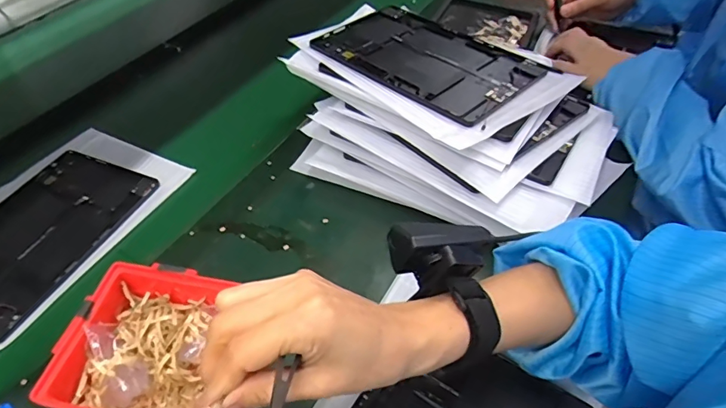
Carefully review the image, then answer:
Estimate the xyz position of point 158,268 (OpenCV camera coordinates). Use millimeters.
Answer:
(-170, 54, 360)

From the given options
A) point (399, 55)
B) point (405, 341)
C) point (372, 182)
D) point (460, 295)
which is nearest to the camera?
point (405, 341)

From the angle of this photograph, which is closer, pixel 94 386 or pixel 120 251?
pixel 94 386

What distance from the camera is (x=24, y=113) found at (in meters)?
0.901

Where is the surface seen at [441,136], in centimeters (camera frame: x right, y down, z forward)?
(7.5, -6.5, 46.4)

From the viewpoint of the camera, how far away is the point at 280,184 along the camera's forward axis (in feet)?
1.741

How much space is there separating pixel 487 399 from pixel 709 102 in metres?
0.439

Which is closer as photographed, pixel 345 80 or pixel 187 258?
pixel 187 258

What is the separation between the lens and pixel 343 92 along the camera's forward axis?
1.702 ft

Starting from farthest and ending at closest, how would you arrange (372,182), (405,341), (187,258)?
(372,182) > (187,258) > (405,341)

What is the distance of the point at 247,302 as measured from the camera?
0.789 feet

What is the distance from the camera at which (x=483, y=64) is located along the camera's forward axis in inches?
21.78

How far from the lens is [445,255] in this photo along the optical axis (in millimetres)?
309

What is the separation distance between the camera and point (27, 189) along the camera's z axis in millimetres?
518

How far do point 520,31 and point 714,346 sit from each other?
634 millimetres

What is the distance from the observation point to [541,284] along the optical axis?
0.336m

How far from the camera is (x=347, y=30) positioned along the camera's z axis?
1.971ft

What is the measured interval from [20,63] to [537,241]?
100.7 cm

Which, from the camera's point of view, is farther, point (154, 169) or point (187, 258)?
point (154, 169)

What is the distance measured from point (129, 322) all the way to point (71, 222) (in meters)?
0.202

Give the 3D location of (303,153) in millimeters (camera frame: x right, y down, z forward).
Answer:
(-72, -59, 540)

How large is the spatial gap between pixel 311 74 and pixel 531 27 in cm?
43.3

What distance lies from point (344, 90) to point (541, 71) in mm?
224
